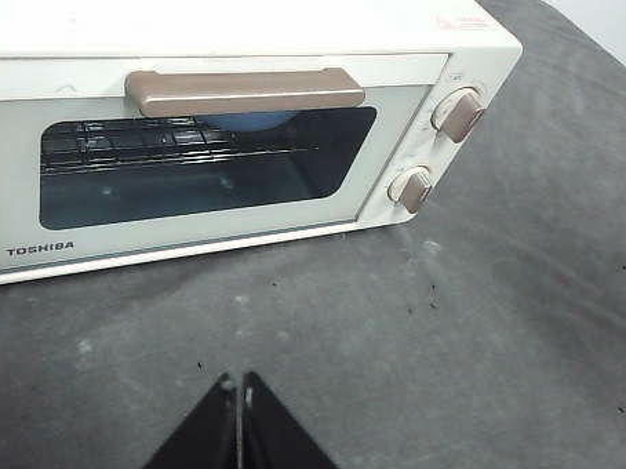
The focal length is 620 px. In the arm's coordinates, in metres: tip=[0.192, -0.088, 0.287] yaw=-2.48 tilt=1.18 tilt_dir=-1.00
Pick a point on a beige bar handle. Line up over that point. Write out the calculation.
Beige bar handle: pixel (162, 95)
Going straight down, the gripper lands: below the image
Gap right in the image ~ -0.027 m
Gap up in the image ~ 0.202 m
Image right, in the arm's axes = (cos(yaw), sin(yaw)) = (cos(-2.48), sin(-2.48)) = (-0.789, -0.614)
Image up, in the arm's axes = (-sin(yaw), cos(yaw)) = (0.614, -0.789)
Move = gap right * image right + gap up * image up = -0.027 * (-0.789, -0.614) + 0.202 * (0.614, -0.789) = (0.145, -0.143) m
Target = tip + move = (0.192, -0.088) + (0.145, -0.143) = (0.337, -0.231) m
Distance to move = sqrt(0.145**2 + (-0.143)**2) = 0.204 m
Already lined up (within 0.02 m)? 0.204 >= 0.02, so no
